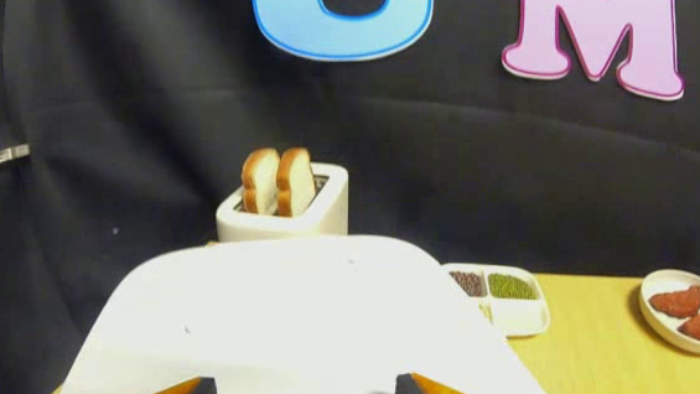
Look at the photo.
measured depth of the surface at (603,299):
49 centimeters
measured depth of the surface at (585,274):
61 centimeters
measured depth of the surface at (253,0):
53 centimeters
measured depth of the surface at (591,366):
36 centimeters
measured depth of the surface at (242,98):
60 centimeters
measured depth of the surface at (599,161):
55 centimeters
